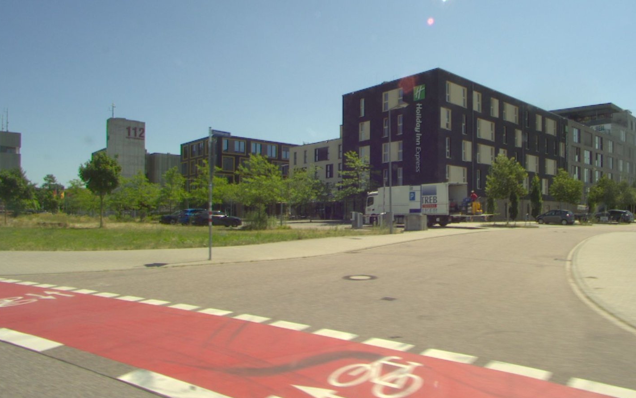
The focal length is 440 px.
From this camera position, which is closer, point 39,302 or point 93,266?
point 39,302

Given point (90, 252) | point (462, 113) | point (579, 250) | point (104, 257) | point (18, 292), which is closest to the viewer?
point (18, 292)

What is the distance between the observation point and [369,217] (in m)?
39.7

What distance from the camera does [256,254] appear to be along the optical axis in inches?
602

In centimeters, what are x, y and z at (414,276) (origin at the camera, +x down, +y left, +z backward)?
(167, -219, -970)

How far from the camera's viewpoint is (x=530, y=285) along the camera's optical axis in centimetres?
877

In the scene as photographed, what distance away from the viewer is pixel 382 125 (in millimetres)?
53108

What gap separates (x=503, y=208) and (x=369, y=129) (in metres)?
20.1

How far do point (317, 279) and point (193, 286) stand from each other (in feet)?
8.10

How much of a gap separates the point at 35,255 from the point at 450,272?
12.8 metres

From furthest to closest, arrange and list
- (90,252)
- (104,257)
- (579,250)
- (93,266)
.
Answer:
(579,250) → (90,252) → (104,257) → (93,266)

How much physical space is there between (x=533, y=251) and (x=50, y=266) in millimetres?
16057

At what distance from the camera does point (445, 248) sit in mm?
16940

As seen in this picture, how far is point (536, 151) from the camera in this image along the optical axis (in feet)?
202

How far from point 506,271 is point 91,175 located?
3370cm

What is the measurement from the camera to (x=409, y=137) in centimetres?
4964

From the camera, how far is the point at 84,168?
35676mm

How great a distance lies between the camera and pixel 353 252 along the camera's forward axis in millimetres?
16334

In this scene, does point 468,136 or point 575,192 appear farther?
point 468,136

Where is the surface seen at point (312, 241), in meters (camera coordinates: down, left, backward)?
(1.91, 0.22, -20.42)

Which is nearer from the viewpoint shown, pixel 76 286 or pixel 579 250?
pixel 76 286

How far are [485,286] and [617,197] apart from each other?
5242 centimetres

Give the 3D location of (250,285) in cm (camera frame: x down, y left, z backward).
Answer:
(162, 130, -866)
